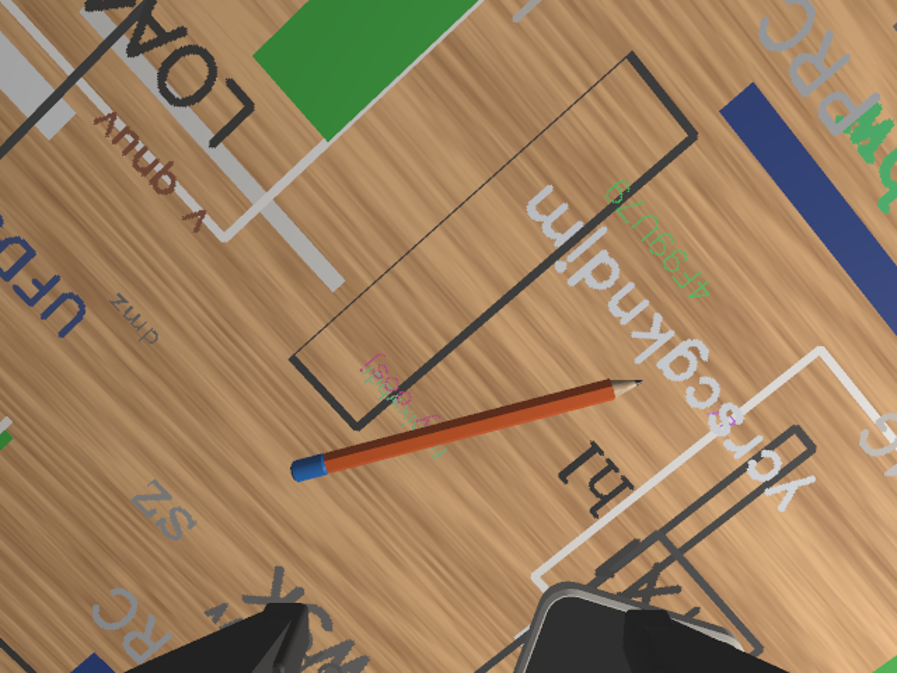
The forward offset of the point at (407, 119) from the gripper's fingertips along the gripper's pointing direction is 10.5 centimetres.
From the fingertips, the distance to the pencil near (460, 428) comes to 9.6 centimetres.
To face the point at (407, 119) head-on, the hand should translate 1.9 centimetres left and 11.0 centimetres up.
